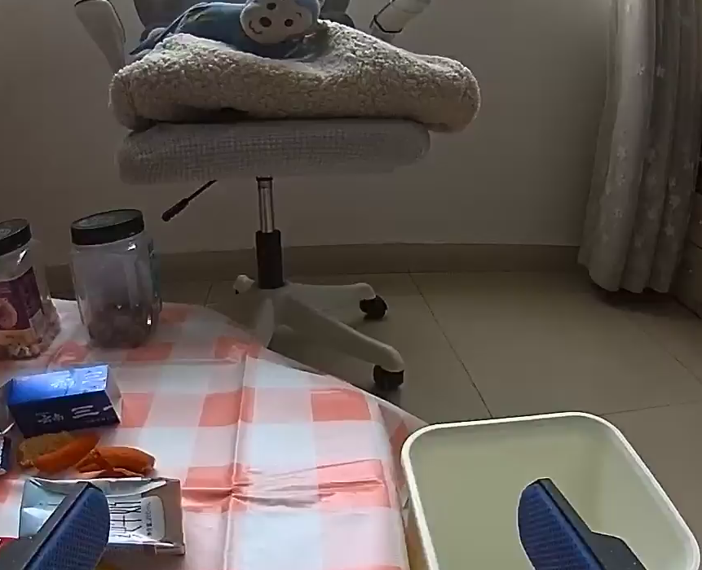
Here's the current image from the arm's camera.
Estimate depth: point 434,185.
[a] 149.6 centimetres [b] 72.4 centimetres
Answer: [a] 149.6 centimetres
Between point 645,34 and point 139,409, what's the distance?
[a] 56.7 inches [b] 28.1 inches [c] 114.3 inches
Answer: [a] 56.7 inches
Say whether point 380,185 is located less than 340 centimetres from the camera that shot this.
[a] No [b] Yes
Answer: [b] Yes
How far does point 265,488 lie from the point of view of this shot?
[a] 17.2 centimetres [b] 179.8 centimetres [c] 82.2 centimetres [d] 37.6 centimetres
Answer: [d] 37.6 centimetres
